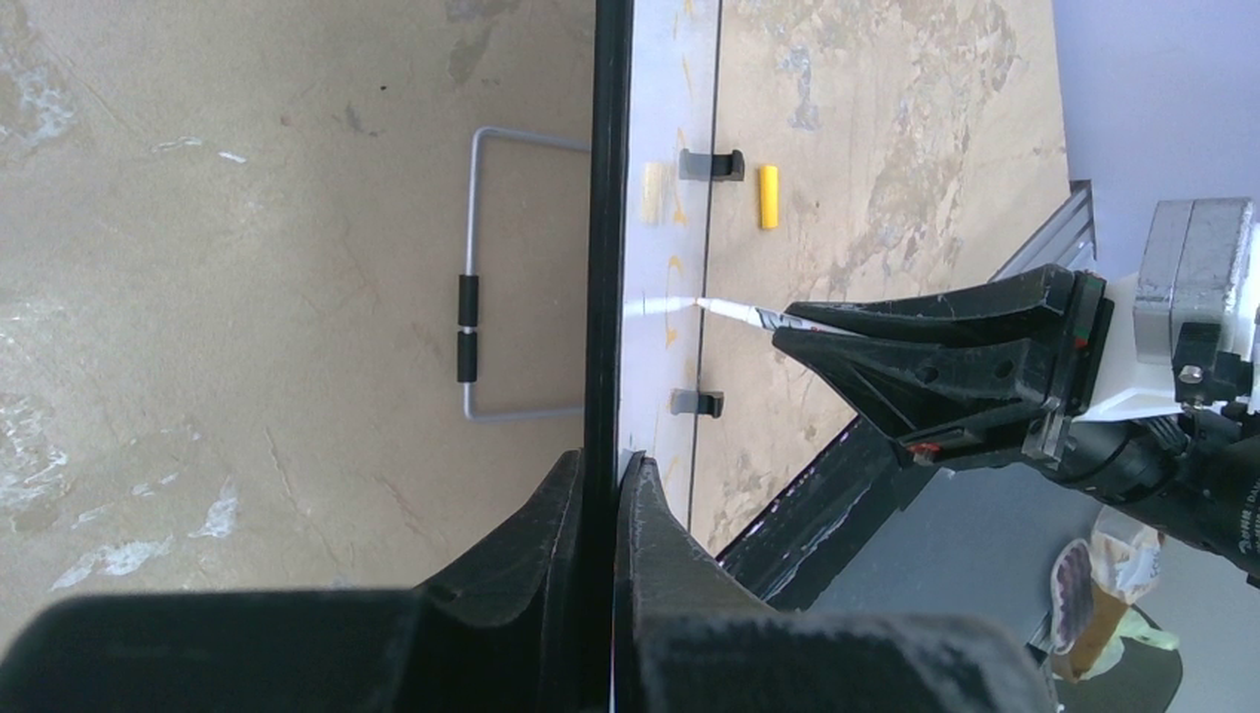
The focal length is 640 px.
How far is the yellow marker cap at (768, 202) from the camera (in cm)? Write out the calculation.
Real span ≈ 4.1 cm
Edge pixels: (768, 165), (768, 228)
Apparent span = 228 - 165 = 63 px
Distance from the camera = focal length * real span / apparent span = 640 * 4.1 / 63 = 41.7 cm
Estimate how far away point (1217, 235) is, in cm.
18.5
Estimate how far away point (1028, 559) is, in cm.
79.0
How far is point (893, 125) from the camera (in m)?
0.504
